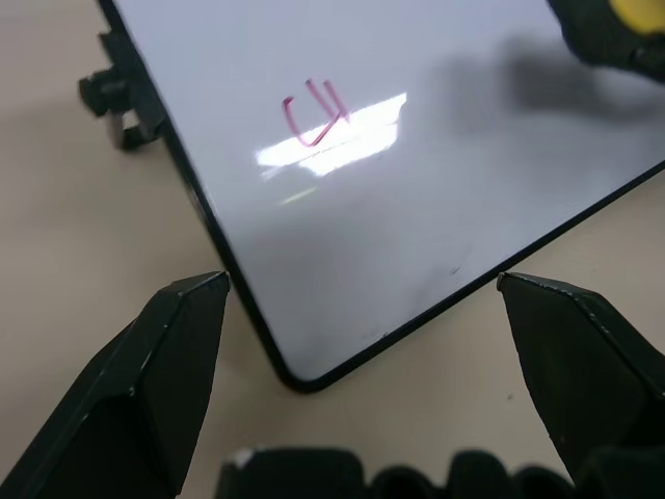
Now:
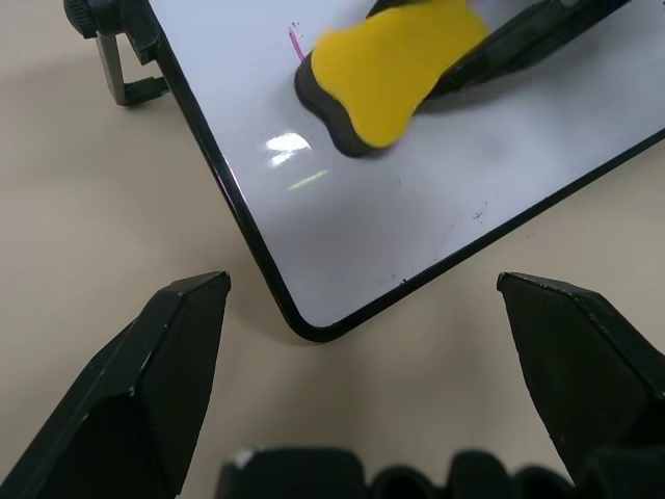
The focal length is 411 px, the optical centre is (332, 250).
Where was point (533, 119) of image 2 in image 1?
[511, 176]
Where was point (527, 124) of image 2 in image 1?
[505, 181]
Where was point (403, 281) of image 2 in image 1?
[385, 334]
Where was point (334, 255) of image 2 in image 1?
[321, 311]
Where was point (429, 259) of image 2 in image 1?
[410, 313]
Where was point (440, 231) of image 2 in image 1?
[421, 286]
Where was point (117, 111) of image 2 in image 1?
[114, 155]
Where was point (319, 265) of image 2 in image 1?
[307, 321]
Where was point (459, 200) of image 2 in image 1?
[440, 255]
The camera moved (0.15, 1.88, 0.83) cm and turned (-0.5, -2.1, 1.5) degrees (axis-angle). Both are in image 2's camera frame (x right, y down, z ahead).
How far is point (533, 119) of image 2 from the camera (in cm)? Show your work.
Match in image 1: (511, 176)
Lens distortion: small
Without the rotation = (511, 176) rotated by (0.5, 2.1, -1.5) degrees = (527, 166)
Parallax in y = 166 − 119 = 47 px
Pixels from centre = 166 − 250 = -84 px
Depth = (focal length × move down − pixels from centre × move ahead) / parallax = (411 × 1.88 − (-84) × 0.83) / 47 = (772.68 − (-69.72)) / 47 = 842.4 / 47 = 17.9 cm
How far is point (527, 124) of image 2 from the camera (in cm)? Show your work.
Match in image 1: (505, 181)
Lens distortion: small
Without the rotation = (505, 181) rotated by (0.5, 2.1, -1.5) degrees = (521, 171)
Parallax in y = 171 − 124 = 47 px
Pixels from centre = 171 − 250 = -79 px
Depth = (focal length × move down − pixels from centre × move ahead) / parallax = (411 × 1.88 − (-79) × 0.83) / 47 = (772.68 − (-65.57)) / 47 = 838.25 / 47 = 17.8 cm
